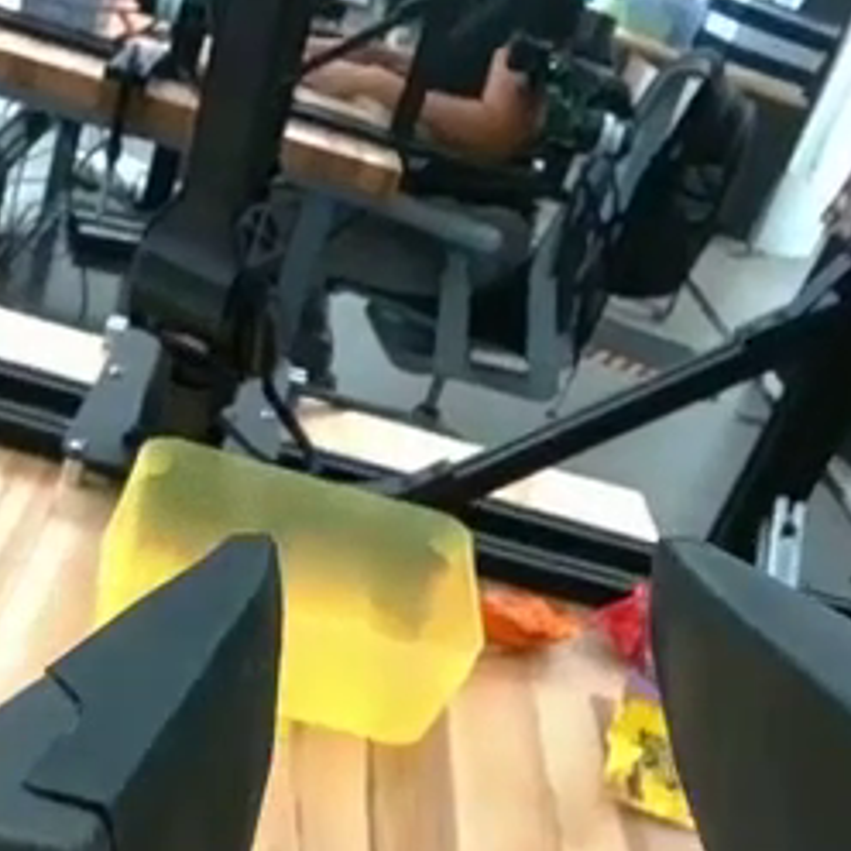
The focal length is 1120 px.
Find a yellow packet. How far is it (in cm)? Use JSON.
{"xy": [639, 763], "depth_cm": 58.0}
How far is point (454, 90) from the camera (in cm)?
179.8
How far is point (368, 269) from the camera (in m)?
1.973
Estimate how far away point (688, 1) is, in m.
3.796
